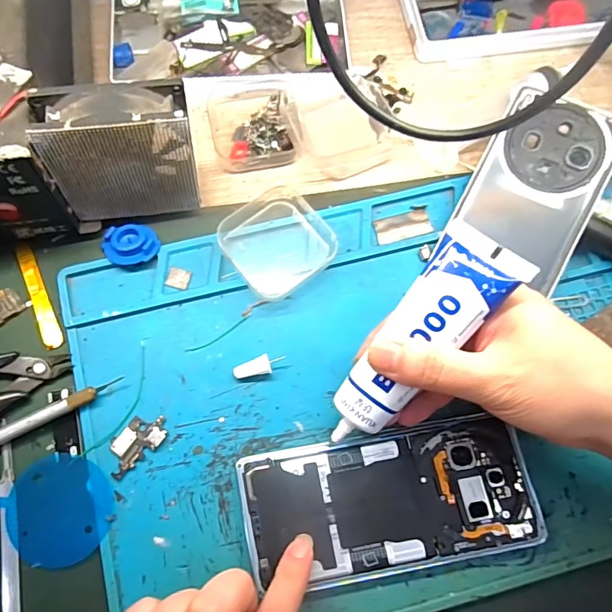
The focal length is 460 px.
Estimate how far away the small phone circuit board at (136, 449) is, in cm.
27.1
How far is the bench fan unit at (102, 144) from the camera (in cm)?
27.3
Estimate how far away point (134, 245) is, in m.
0.30
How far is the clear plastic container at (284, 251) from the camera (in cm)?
30.1
